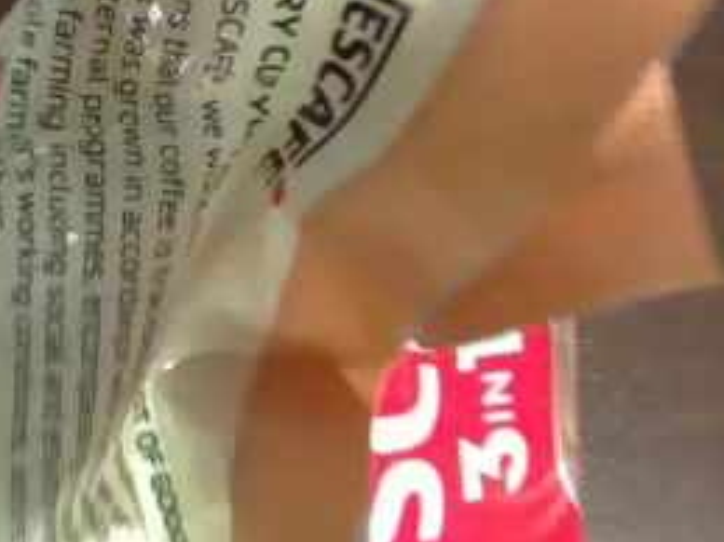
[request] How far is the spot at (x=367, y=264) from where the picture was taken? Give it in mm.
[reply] 107mm
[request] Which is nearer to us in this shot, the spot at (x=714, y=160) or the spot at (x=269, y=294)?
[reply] The spot at (x=269, y=294)
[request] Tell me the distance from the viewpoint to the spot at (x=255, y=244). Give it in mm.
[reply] 104mm
